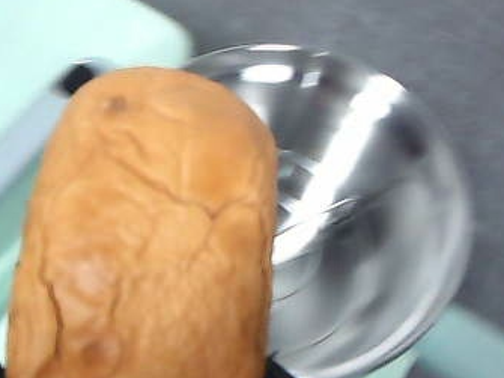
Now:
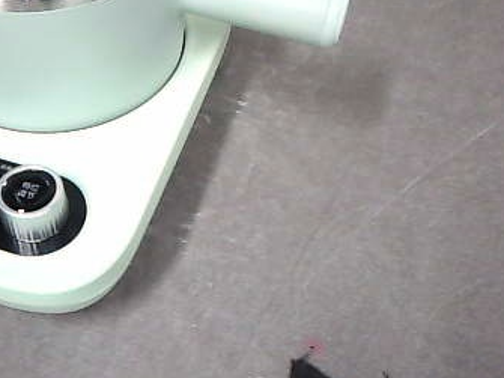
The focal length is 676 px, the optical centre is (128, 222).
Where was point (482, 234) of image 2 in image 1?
out of view
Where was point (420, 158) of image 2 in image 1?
out of view
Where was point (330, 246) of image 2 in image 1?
out of view
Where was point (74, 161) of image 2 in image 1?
out of view
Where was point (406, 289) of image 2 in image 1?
out of view
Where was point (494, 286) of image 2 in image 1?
out of view
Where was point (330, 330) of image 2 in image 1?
out of view
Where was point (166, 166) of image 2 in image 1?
out of view
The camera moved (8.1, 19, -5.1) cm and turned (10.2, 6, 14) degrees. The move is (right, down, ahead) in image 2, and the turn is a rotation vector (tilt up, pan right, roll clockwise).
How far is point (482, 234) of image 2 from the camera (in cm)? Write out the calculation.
Match in image 1: out of view, so can't triangulate
Estimated depth ≈ 38.6 cm
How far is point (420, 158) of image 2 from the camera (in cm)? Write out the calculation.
Match in image 1: out of view, so can't triangulate
Estimated depth ≈ 41.8 cm
